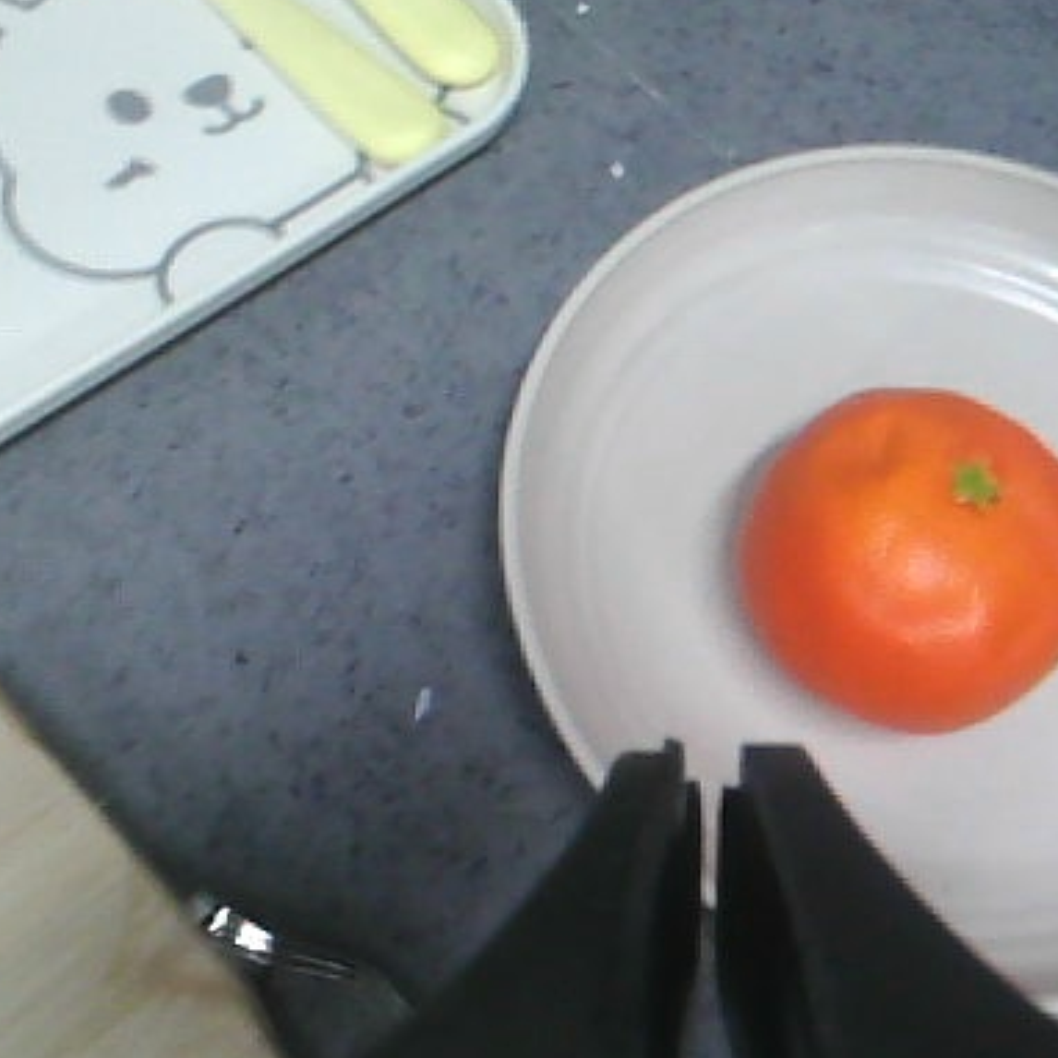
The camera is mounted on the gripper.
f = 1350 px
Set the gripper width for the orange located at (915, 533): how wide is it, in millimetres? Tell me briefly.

The breadth of the orange located at (915, 533) is about 66 millimetres.

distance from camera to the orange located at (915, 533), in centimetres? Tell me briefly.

Seen from the camera, the orange located at (915, 533) lies at a depth of 25.0 centimetres.

